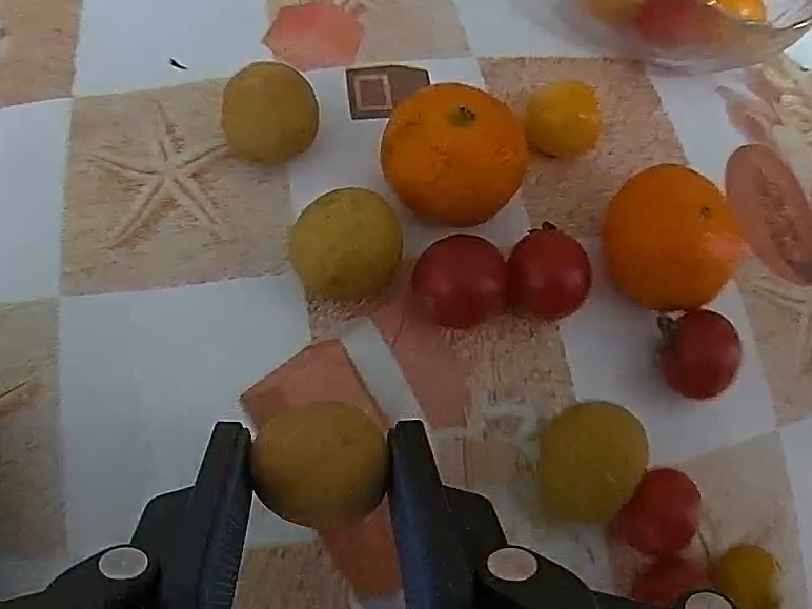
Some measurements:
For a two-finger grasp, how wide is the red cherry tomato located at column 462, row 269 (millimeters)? 23
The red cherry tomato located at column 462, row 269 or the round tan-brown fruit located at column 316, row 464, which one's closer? round tan-brown fruit
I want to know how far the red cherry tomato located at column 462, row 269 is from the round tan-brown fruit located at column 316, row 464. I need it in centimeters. 6.1
